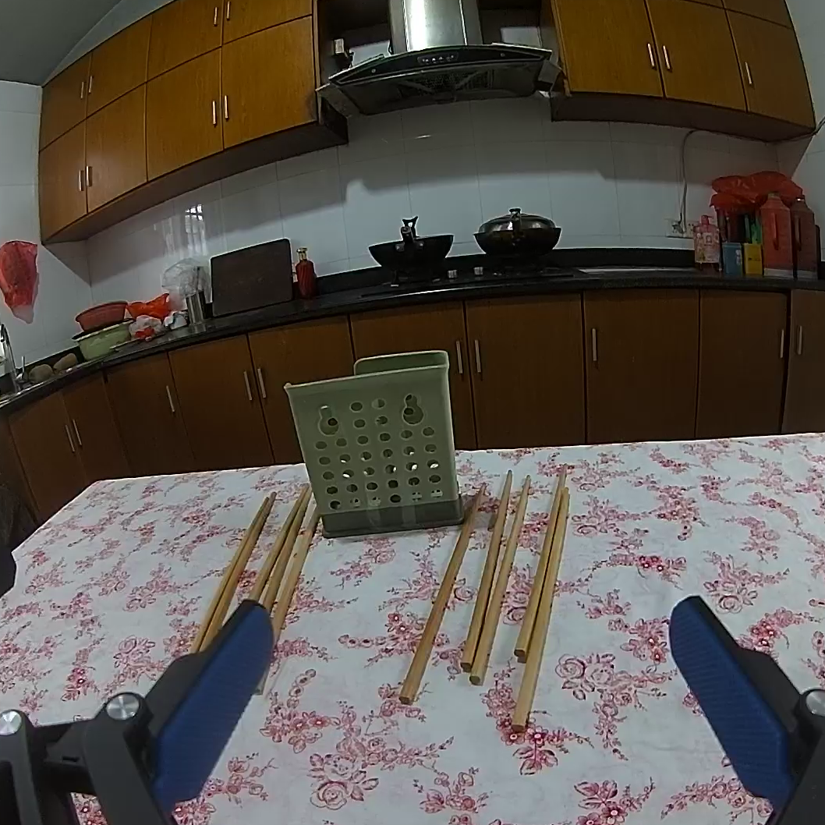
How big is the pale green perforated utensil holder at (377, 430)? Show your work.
Physical size: about 15.8 cm
Edges: (365, 358), (383, 532)
Apparent size = sqrt((383 - 365)^2 + (532 - 358)^2) = 175 px
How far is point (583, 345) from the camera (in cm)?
150.7
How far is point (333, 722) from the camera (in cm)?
23.6
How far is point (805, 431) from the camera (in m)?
1.589
